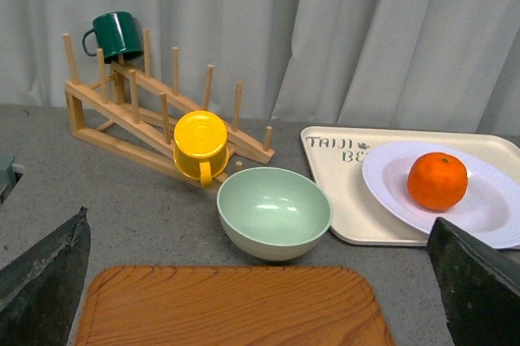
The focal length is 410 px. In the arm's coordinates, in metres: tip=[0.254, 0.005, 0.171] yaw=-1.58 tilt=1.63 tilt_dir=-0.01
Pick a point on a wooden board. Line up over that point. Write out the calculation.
Wooden board: pixel (239, 333)
Where the gripper would land: below the picture
Offset right in the picture ≈ 0.017 m
Offset up in the picture ≈ 0.188 m
Picture right, in the arm's axes = (cos(yaw), sin(yaw)) = (cos(-1.58), sin(-1.58)) = (-0.009, -1.000)
Picture up, in the arm's axes = (-sin(yaw), cos(yaw)) = (1.000, -0.009)
Move = offset right * picture right + offset up * picture up = 0.017 * (-0.009, -1.000) + 0.188 * (1.000, -0.009) = (0.188, -0.019) m
Goal = tip + move = (0.254, 0.005) + (0.188, -0.019) = (0.442, -0.014) m
Distance to move = sqrt(0.188^2 + (-0.019)^2) = 0.189 m
Already lined up (within 0.02 m)? 0.189 >= 0.02, so no
